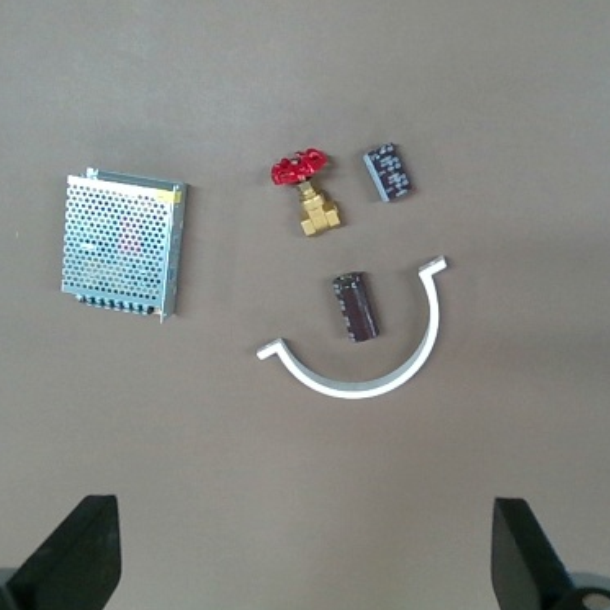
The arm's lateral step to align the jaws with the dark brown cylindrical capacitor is 1.3 cm right.
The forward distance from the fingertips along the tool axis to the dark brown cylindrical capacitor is 43.1 cm.
